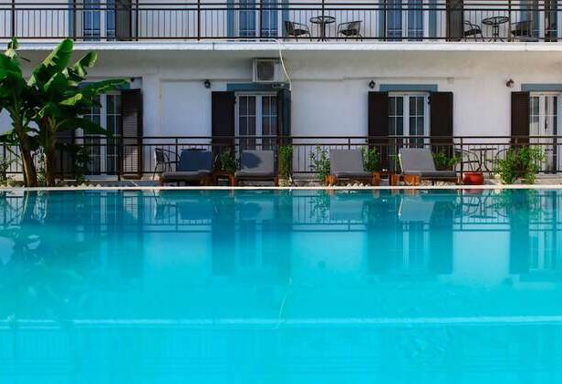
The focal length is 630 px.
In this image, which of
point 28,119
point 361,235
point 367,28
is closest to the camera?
point 361,235

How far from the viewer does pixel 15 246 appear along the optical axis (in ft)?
19.8

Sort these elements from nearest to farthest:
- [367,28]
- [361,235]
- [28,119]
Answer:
[361,235] < [28,119] < [367,28]

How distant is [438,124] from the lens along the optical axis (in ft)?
50.6

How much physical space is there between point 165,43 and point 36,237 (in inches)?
335

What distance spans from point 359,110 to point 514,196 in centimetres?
531

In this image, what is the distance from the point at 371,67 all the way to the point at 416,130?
1974 millimetres

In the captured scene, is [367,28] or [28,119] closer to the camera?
[28,119]

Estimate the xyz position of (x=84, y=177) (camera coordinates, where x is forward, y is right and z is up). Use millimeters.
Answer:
(15090, -4629, 349)

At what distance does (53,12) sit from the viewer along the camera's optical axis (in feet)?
50.9

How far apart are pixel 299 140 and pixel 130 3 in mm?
5099

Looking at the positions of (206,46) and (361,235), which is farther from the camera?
(206,46)

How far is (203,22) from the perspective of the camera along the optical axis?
50.7 ft

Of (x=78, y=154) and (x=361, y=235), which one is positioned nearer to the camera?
(x=361, y=235)

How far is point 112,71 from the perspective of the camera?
15669 mm

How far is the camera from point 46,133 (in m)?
13.1

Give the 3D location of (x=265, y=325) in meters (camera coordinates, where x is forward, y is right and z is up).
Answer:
(3.30, -0.08, -0.69)

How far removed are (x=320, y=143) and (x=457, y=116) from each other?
139 inches

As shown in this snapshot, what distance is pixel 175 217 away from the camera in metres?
8.46

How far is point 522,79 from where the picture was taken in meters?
15.5

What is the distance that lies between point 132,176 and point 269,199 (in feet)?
17.8

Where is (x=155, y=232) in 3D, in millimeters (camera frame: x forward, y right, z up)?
(7055, -1381, -441)

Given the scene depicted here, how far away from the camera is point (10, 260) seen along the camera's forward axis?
17.4 ft
